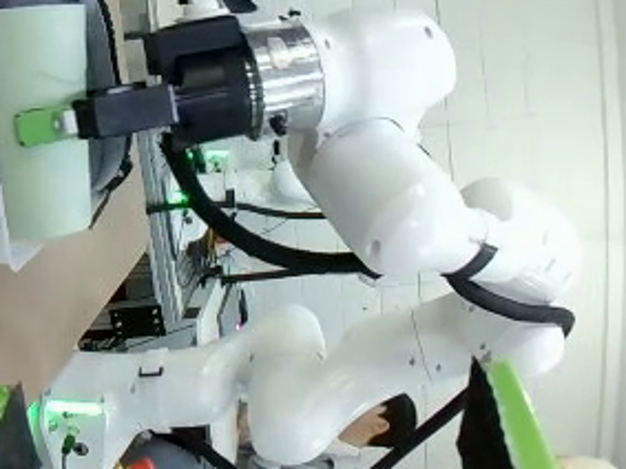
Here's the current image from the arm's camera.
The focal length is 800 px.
Depth reading at the spot at (169, 390)? (in cm) Digits only.
109.5
Depth reading at the spot at (452, 226)? (in cm) Digits only.
56.1
Depth reading at the spot at (576, 175)? (in cm) Digits only.
402.2
Depth reading at the spot at (474, 235)? (in cm) Digits only.
58.2
Depth reading at the spot at (470, 140)? (in cm) Digits only.
407.6
Depth reading at the spot at (607, 51)? (in cm) Digits only.
381.1
